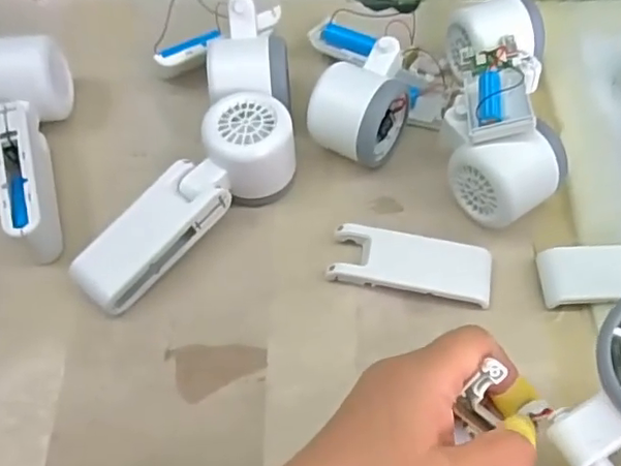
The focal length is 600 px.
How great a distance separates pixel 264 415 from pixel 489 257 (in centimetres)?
17.4

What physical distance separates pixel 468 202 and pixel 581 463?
206mm

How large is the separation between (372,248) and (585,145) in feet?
0.59

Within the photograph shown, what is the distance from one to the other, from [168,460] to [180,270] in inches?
4.73

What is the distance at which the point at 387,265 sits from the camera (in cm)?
37.5

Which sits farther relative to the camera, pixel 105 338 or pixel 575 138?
pixel 575 138

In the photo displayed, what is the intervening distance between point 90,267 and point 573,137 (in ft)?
1.12

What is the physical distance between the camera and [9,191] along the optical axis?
379 millimetres

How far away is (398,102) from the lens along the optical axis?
0.42 meters

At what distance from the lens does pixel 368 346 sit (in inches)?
14.29

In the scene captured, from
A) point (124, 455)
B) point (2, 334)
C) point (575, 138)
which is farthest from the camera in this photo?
point (575, 138)

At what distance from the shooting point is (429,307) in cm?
37.6

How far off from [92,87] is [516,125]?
1.016 feet

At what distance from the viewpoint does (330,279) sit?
38.2 centimetres

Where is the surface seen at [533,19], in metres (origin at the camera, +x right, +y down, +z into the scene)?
(0.156, -0.148, 0.426)

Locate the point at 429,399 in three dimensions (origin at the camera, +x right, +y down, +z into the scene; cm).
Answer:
(4.4, 6.2, 21.6)

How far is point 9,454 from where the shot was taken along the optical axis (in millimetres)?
331

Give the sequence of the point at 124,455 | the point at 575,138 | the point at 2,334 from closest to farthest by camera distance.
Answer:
the point at 124,455 < the point at 2,334 < the point at 575,138

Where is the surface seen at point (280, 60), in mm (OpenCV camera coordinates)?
(-19, -115, 416)

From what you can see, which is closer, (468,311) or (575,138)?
(468,311)

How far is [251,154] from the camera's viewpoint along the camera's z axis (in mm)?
384

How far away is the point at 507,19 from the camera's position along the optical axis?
16.72 inches
